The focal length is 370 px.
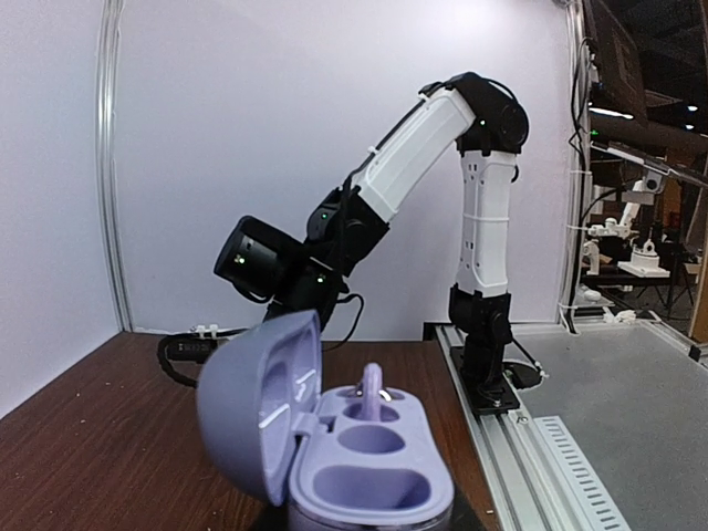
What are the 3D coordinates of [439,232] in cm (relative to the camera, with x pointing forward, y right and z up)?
(70.6, 14.7, 8.5)

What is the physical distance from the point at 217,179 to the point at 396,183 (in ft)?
1.553

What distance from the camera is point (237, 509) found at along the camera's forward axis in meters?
0.309

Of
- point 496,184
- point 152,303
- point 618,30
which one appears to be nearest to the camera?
point 496,184

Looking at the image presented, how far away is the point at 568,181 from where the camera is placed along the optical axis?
67.4cm

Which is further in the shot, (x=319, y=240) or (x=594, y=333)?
(x=594, y=333)

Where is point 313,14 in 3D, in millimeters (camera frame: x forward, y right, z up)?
(612, -99, 521)

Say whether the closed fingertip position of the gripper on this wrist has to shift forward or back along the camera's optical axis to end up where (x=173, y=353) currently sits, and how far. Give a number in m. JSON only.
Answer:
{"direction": "forward", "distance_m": 0.239}

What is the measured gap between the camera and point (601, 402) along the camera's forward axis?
0.455 m

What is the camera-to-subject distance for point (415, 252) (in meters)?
0.716

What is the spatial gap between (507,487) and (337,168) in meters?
0.594

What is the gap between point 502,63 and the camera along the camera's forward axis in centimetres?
62.0

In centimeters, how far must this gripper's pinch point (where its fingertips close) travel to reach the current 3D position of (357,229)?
29.0

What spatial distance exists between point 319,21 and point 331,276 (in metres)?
0.561

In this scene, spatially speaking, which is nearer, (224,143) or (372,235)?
(372,235)

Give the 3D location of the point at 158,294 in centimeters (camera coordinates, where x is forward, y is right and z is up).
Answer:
(77.2, -47.3, -4.1)

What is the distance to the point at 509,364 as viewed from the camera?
584 millimetres

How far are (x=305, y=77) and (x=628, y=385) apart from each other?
79.8 cm

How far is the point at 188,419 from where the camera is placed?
45.0cm

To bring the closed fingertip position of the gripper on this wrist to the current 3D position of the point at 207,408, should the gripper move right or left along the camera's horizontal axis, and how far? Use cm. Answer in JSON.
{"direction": "left", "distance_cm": 2.4}

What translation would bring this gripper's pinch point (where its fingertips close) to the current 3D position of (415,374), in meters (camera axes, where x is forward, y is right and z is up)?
(0.496, 0.084, -0.106)

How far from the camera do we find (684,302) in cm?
288.6

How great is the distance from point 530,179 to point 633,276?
73.1 centimetres

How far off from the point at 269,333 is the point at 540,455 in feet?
1.414

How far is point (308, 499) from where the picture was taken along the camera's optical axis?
48 millimetres

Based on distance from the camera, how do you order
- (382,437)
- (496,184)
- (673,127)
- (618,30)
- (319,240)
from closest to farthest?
(382,437) < (319,240) < (496,184) < (618,30) < (673,127)

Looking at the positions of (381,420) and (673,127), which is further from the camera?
(673,127)
